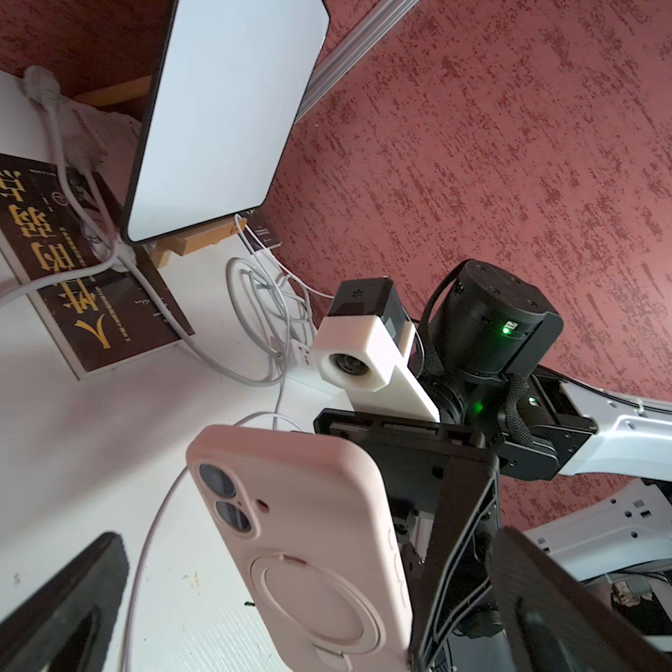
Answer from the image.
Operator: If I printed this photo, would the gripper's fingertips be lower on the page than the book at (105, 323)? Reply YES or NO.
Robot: YES.
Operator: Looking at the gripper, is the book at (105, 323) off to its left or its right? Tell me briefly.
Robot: Confirmed: left.
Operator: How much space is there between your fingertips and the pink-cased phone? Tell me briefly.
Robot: It measures 2.7 cm.
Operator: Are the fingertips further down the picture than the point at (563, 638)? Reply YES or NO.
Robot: NO.
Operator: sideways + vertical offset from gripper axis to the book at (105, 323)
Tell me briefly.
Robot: Shift 18.2 cm left and 5.7 cm down.
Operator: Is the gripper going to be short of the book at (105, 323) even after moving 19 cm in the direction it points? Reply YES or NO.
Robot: YES
